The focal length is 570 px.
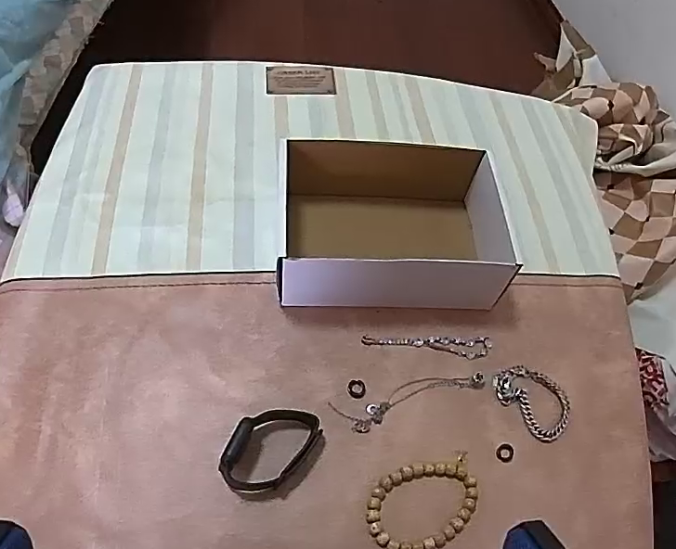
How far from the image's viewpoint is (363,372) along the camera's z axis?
42.3 cm

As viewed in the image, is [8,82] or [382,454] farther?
[8,82]

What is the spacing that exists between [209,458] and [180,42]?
1234 mm

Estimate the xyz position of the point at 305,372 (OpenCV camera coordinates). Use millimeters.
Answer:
(-23, 72, 418)

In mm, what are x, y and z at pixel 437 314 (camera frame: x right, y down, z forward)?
(81, 31, 456)

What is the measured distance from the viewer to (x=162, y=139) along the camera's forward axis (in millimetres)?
535

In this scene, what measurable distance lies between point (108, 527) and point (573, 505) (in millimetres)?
343

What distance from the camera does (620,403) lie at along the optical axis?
432 mm

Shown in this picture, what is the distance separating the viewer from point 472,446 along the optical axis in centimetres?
40.0

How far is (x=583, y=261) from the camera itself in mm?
505

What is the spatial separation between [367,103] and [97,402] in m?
0.400

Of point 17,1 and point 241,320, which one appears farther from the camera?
point 17,1

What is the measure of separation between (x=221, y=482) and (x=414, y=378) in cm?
16.3

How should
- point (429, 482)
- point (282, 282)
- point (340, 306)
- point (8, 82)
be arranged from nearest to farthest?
1. point (429, 482)
2. point (282, 282)
3. point (340, 306)
4. point (8, 82)

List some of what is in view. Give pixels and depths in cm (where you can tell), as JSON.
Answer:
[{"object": "thin silver chain", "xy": [413, 391]}, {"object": "chunky silver chain bracelet", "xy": [534, 401]}, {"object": "black wristband", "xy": [269, 453], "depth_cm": 38.2}, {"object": "wooden bead bracelet", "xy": [422, 508]}]

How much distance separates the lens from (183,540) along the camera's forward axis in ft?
1.121

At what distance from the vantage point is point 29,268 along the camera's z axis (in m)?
0.441

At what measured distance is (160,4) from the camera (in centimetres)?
142.7
